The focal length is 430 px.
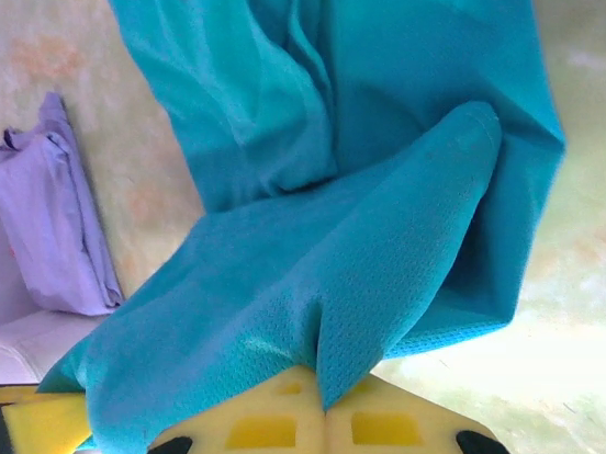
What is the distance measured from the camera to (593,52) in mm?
152

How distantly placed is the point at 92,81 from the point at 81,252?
162 mm

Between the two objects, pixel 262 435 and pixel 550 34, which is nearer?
pixel 262 435

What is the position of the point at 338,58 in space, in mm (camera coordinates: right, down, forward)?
(18, -84, 209)

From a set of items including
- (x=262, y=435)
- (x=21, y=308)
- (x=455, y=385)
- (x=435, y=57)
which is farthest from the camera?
(x=21, y=308)

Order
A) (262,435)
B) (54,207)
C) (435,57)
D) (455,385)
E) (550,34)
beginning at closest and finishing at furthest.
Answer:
(262,435) → (550,34) → (435,57) → (455,385) → (54,207)

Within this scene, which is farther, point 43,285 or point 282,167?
point 43,285

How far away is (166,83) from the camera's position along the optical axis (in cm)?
28.1

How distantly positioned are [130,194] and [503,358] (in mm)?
326

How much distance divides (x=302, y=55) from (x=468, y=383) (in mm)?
189

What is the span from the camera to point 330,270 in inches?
3.83

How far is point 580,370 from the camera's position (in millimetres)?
184

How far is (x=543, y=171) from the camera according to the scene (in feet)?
0.538

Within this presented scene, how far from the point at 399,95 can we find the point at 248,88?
87mm

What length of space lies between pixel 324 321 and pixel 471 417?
0.591 feet

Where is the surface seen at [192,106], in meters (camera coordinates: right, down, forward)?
(-0.072, -0.079, 0.282)

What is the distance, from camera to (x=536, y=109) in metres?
0.163

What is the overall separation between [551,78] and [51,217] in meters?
0.462

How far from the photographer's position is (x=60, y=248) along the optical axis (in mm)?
446

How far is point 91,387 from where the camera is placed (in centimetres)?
18.3

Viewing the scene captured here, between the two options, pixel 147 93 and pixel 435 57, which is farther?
pixel 147 93

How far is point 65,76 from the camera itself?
41.3cm

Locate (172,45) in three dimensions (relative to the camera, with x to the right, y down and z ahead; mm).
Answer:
(-78, -109, 255)
